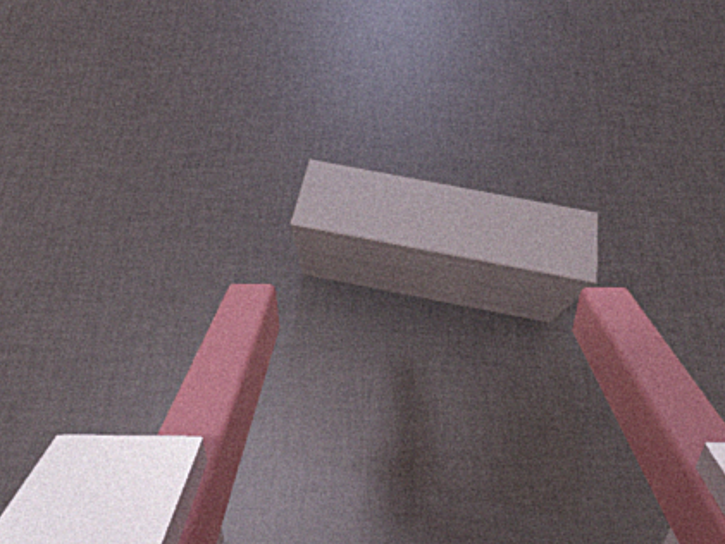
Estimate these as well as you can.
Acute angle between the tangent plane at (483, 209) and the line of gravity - 90 deg
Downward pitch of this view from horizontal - 69 deg
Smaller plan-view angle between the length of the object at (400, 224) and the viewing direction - 81 deg
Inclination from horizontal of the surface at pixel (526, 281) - 90 deg
